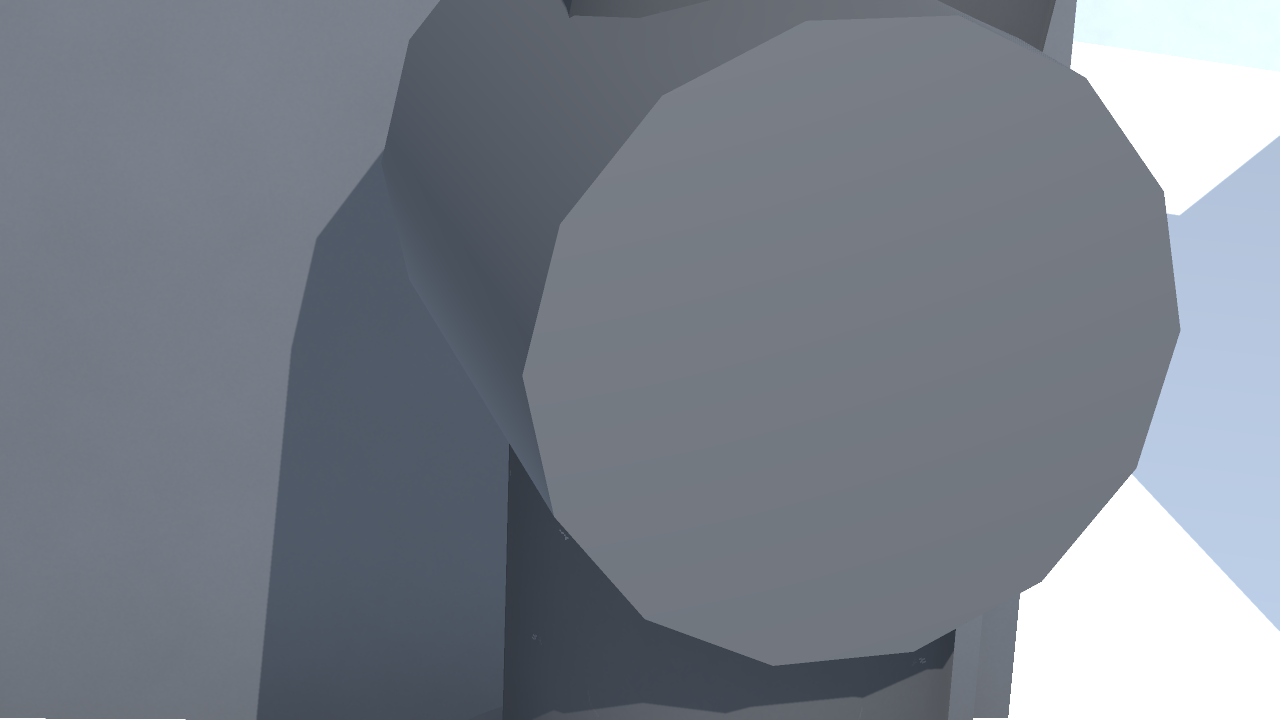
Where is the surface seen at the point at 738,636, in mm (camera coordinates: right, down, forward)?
(14, 41, 397)

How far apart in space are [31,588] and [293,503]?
5.8 centimetres

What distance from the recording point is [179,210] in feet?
1.77

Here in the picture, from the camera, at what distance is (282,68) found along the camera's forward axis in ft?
1.74

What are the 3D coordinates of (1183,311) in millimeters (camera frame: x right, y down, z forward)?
(173, -15, 864)

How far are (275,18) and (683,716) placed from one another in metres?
0.18

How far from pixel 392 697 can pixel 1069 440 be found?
22.2 centimetres

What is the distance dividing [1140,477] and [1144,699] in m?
0.13

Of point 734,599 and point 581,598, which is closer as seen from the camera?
point 734,599

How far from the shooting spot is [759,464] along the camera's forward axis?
0.39 meters

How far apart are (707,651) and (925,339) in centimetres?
6.4

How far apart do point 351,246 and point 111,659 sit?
0.346 ft

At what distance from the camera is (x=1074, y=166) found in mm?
385

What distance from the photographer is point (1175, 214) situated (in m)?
0.97

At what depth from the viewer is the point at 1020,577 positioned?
1.334 ft

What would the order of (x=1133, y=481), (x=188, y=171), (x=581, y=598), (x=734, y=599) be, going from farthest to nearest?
1. (x=1133, y=481)
2. (x=188, y=171)
3. (x=581, y=598)
4. (x=734, y=599)

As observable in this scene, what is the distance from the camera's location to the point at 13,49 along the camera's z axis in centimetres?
52.7

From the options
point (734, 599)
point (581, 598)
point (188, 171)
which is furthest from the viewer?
point (188, 171)

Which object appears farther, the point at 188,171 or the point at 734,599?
the point at 188,171

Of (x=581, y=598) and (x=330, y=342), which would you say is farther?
(x=330, y=342)

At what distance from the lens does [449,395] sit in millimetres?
557

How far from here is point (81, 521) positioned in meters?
0.56

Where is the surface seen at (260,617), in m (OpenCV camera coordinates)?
(-0.080, 0.054, 0.572)
